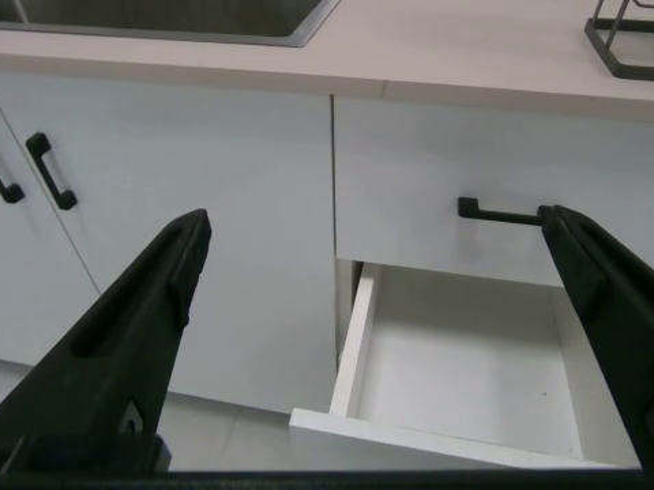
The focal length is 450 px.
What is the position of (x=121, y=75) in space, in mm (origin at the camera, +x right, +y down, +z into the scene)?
(-196, -162, 435)

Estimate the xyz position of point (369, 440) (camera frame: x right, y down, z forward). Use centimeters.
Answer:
(3.8, 17.3, 39.2)

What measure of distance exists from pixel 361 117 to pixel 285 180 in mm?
116

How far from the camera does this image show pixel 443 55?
435 millimetres

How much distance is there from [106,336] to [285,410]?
2.584 feet

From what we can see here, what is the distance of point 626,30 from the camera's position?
483 mm

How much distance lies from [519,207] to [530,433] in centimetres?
31.0

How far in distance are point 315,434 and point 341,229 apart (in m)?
0.23

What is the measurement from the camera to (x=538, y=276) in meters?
0.51

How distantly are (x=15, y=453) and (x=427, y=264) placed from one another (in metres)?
0.50

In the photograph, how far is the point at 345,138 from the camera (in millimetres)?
446

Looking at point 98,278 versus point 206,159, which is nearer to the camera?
point 206,159

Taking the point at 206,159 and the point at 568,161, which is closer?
the point at 568,161

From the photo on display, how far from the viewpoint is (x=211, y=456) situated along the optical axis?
867 mm

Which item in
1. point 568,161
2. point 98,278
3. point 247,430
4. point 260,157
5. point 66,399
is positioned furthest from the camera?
point 247,430

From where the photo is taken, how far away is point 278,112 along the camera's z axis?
0.44 meters

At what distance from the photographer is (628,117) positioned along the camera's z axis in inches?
14.16

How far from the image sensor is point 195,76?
420mm

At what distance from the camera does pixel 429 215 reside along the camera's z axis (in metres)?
0.49

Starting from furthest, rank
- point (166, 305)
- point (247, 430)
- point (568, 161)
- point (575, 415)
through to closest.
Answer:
point (247, 430)
point (575, 415)
point (568, 161)
point (166, 305)

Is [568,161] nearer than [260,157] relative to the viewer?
Yes

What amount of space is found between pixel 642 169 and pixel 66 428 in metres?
0.49

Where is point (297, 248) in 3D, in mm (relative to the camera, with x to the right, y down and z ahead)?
(-37, 4, 558)
